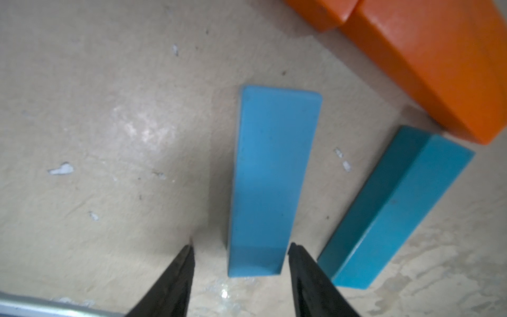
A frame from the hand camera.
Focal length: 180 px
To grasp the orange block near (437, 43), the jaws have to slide right.
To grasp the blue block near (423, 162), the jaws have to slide right.
